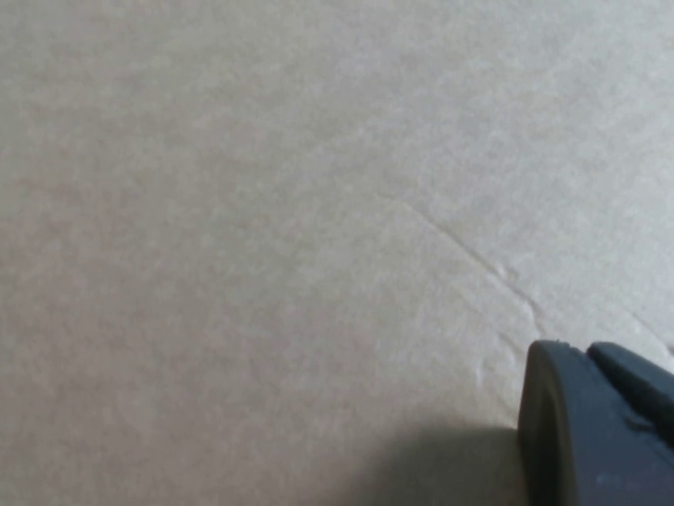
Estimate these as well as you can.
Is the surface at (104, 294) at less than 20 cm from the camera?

yes

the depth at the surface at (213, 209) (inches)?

about 5.8 in

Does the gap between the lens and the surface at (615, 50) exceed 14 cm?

yes

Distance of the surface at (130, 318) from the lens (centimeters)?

about 12.9 cm

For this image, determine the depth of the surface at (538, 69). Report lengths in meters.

about 0.189 m

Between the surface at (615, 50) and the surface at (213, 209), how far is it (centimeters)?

about 13.8 cm

